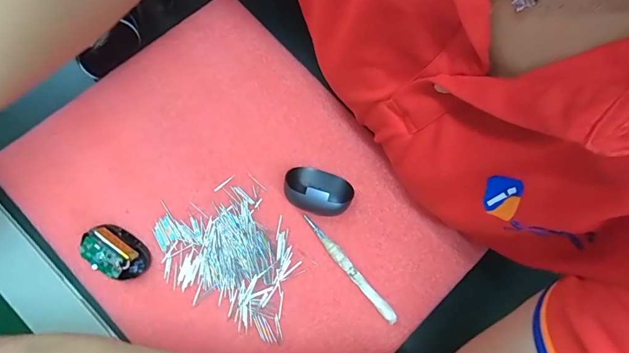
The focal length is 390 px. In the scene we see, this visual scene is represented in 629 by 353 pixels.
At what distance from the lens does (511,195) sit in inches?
8.72

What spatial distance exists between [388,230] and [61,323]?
0.285 meters

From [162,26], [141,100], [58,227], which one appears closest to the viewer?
[58,227]

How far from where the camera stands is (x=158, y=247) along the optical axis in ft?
1.067

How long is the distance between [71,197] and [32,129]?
72 millimetres

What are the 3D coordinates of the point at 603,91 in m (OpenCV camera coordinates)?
(0.122, -0.036, 0.164)

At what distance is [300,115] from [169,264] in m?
0.171

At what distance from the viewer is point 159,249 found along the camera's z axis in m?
0.325

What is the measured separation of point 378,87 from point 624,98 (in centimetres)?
14.2

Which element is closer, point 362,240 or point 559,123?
point 559,123

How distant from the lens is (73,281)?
0.323 meters

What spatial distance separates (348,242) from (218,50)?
215 millimetres

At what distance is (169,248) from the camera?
0.325 metres

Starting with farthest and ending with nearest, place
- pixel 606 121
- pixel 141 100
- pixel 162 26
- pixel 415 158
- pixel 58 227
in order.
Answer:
pixel 162 26 → pixel 141 100 → pixel 58 227 → pixel 415 158 → pixel 606 121

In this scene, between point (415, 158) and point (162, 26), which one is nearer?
point (415, 158)

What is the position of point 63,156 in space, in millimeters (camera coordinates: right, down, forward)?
(-213, -17, 336)

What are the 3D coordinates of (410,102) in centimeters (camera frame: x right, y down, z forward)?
(6.4, -4.9, 26.1)

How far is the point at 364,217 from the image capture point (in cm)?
34.4

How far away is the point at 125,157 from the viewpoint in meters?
0.341

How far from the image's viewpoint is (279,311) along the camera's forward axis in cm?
32.0

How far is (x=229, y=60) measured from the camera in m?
0.369

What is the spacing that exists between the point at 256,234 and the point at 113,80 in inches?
7.56
